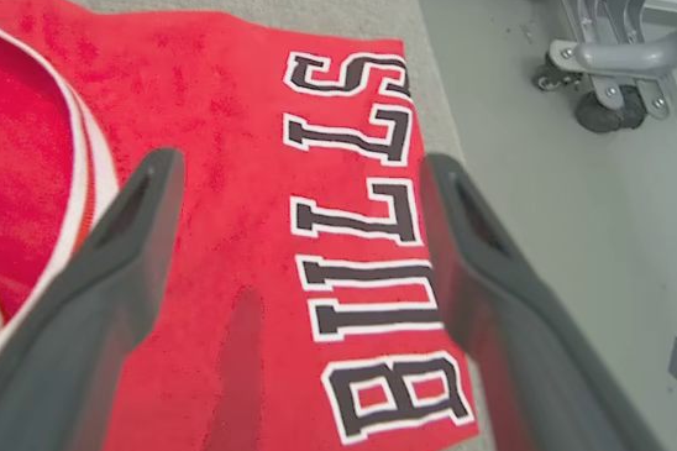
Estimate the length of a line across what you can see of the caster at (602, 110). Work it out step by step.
Physical size ≈ 9.1 cm
Edges: (575, 115), (644, 104)
Apparent size = √((644 − 575)² + (115 − 104)²) = 70 px
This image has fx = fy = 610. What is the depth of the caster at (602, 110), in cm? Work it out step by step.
Depth = focal length × physical size ÷ apparent size = 610 × 9.1 ÷ 70 = 79.3 cm
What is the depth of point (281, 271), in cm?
18.9
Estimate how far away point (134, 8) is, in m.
0.244
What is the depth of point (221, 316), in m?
0.176
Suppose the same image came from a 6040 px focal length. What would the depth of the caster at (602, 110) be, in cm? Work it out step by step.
Depth = focal length × physical size ÷ apparent size = 6040 × 9.1 ÷ 70 = 785.2 cm
